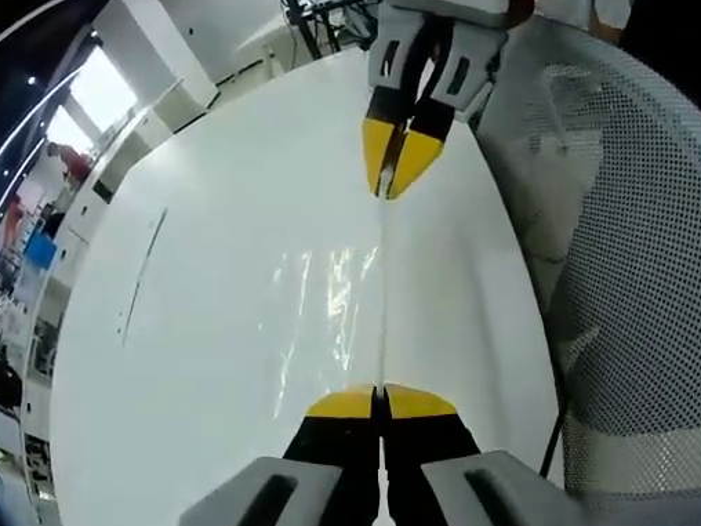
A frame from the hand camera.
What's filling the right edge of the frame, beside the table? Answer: Grey perforated mesh surface
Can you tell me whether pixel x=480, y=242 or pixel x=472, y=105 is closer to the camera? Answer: Should be pixel x=472, y=105.
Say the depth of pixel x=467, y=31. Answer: Estimated at 12.4 centimeters.
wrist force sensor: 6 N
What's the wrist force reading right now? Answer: 6 N
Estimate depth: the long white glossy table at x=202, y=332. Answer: It's roughly 31.7 centimeters from the lens.
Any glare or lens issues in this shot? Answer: Yes, there are bright reflections in the middle of the image and strong wide-angle distortion.
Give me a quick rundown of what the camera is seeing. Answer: Two grippers with yellow tips face each other over a glossy white table, with a thin pale strip or translucent film between them. There's grey mesh along the right side. The left background looks like a room with bright windows, cabinets and a couple of people.
